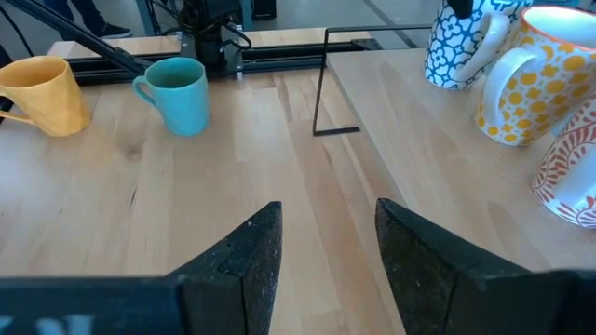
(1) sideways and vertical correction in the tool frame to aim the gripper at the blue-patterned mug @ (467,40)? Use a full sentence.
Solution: Aligning the claw with the blue-patterned mug @ (467,40) in the gripper's frame takes 16.7 centimeters to the right and 6.9 centimeters up.
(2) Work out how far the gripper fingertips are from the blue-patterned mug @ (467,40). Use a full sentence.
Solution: The distance from the fingertips to the blue-patterned mug @ (467,40) is 31.0 centimeters.
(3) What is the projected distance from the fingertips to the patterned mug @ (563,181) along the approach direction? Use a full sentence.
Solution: The approach depth from the fingertips to the patterned mug @ (563,181) is about 12.0 centimeters.
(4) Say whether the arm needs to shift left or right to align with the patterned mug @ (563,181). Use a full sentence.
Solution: Relative to the end effector, the patterned mug @ (563,181) falls on the right.
